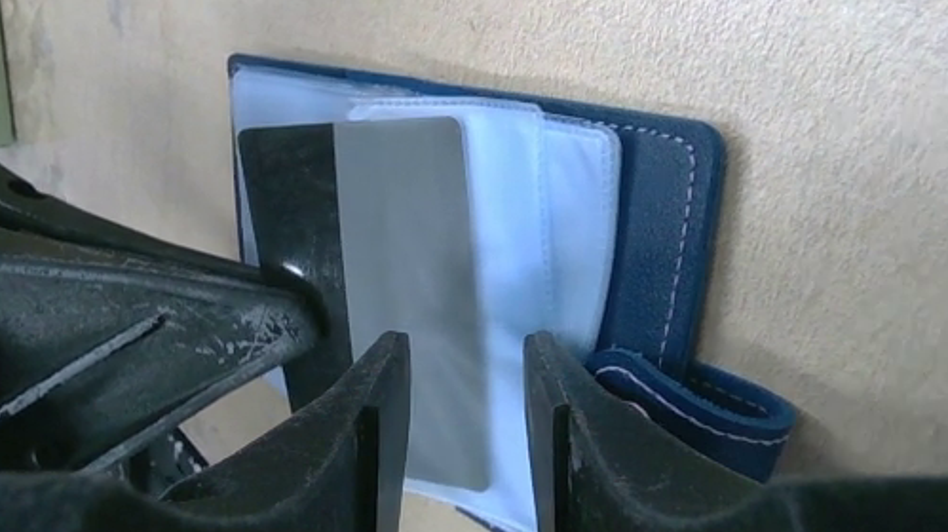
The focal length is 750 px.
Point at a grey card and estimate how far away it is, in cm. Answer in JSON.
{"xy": [399, 168], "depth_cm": 15.7}
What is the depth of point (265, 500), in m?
0.069
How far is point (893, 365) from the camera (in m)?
0.106
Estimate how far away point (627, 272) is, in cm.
13.1
